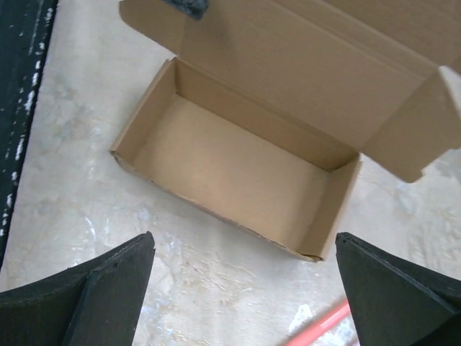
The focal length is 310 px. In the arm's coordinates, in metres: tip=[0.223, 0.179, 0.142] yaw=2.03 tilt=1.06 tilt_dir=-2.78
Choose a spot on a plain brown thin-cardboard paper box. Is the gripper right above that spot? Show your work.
Plain brown thin-cardboard paper box: pixel (300, 86)
Spot straight below the gripper: (219, 242)
Gap right in the picture ≈ 0.050 m
Gap up in the picture ≈ 0.113 m
Picture right, in the arm's axes = (cos(yaw), sin(yaw)) = (cos(2.03), sin(2.03)) = (-0.443, 0.896)
Picture up, in the arm's axes = (-sin(yaw), cos(yaw)) = (-0.896, -0.443)
Move = gap right * picture right + gap up * picture up = 0.050 * (-0.443, 0.896) + 0.113 * (-0.896, -0.443) = (-0.123, -0.005) m
Goal = tip + move = (0.223, 0.179) + (-0.123, -0.005) = (0.100, 0.174) m
Distance to move = sqrt((-0.123)^2 + (-0.005)^2) = 0.123 m
Lined up (within 0.02 m)? 0.123 >= 0.02, so no
